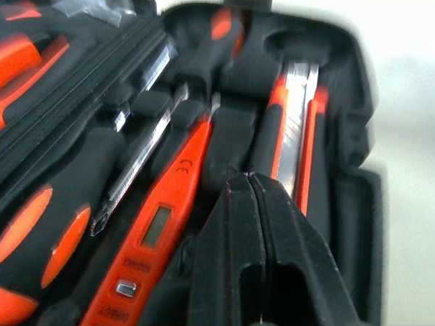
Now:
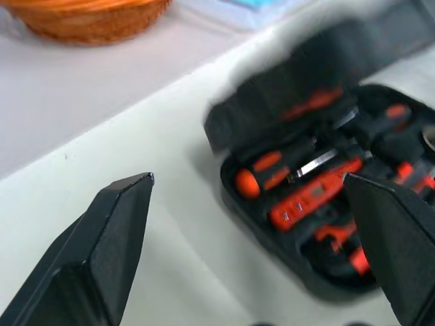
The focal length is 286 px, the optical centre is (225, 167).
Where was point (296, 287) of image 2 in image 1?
out of view
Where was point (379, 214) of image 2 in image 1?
on the gripper
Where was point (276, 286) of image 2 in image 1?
out of view
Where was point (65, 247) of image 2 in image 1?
on the gripper
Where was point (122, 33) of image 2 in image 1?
out of view
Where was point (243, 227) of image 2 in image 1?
out of view
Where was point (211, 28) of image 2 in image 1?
out of view
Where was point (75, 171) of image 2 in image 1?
out of view
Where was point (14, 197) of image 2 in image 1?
out of view
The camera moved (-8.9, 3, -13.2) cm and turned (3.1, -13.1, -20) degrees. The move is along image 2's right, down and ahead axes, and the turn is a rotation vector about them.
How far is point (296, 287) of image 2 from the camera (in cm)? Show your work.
Match in image 1: out of view, so can't triangulate
Depth ~ 18.1 cm
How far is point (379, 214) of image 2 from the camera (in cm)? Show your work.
Match in image 1: it moves with the camera, so can't triangulate
Depth ~ 8.1 cm
